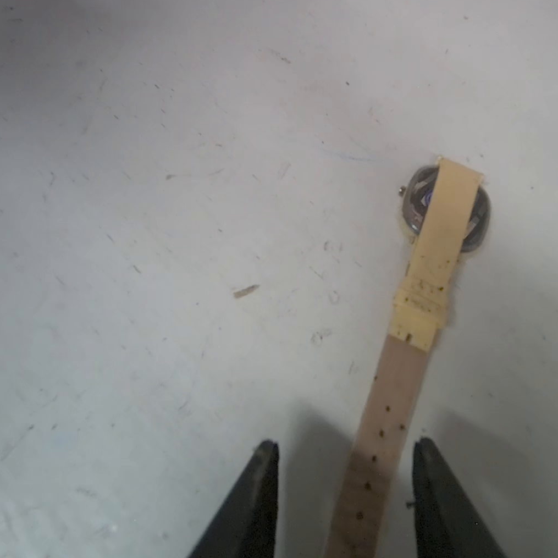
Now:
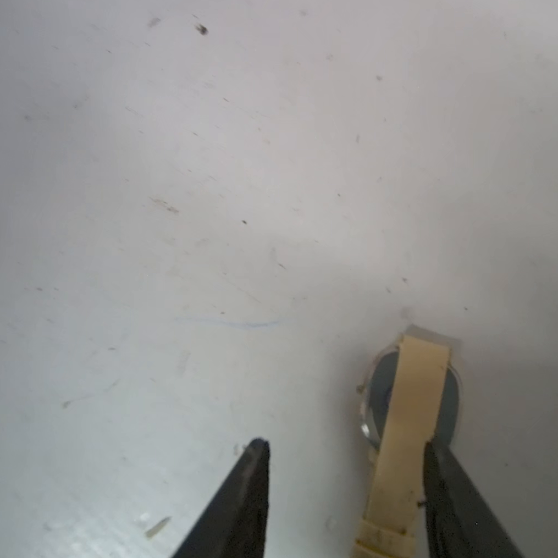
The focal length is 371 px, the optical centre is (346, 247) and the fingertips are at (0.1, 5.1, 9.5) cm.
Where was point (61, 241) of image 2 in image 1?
[183, 58]
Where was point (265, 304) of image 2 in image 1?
[360, 144]
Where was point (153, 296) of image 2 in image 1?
[261, 116]
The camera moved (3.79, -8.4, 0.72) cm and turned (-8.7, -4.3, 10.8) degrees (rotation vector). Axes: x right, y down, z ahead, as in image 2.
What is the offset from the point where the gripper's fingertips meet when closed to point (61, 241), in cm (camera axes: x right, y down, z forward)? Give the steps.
In image 1: (183, 58)
Lens distortion: small
Corrected for the turn = (183, 58) rotated by (8.7, 4.3, -10.8) degrees = (163, 24)
Shift in y = 24 - 241 = -217 px
Pixels from centre = 24 - 247 = -223 px
Depth = (focal length * move down - pixels from centre * move ahead) / shift = (371 * (-8.4) - (-223) * 0.72) / (-217) = (-3116.4 - (-160.56)) / (-217) = -2955.84 / (-217) = 13.6 cm
Right of the camera = (x - centre x) * depth / focal length = (61 - 346) * 13.6 / 371 = -10.4 cm
Down from the camera = (y - centre y) * depth / focal length = (241 - 247) * 13.6 / 371 = -0.2 cm
From the fingertips = (right, down, depth) - fingertips = (-10.4, -0.2, 13.6) - (0.1, 5.1, 9.5) = (-10.5, -5.3, 4.1) cm
Would the fingertips close on that exact spot? no
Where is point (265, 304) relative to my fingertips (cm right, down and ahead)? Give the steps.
In image 1: (360, 144)
Lens distortion: small
Corrected for the turn = (360, 144) rotated by (8.7, 4.3, -10.8) degrees = (363, 76)
Shift in y = 76 - 304 = -228 px
Pixels from centre = 76 - 247 = -171 px
Depth = (focal length * move down - pixels from centre * move ahead) / shift = (371 * (-8.4) - (-171) * 0.72) / (-228) = (-3116.4 - (-123.12)) / (-228) = -2993.28 / (-228) = 13.1 cm
Right of the camera = (x - centre x) * depth / focal length = (265 - 346) * 13.1 / 371 = -2.9 cm
Down from the camera = (y - centre y) * depth / focal length = (304 - 247) * 13.1 / 371 = 2.0 cm
From the fingertips = (right, down, depth) - fingertips = (-2.9, 2.0, 13.1) - (0.1, 5.1, 9.5) = (-3.0, -3.1, 3.6) cm
Would the fingertips close on that exact spot? no
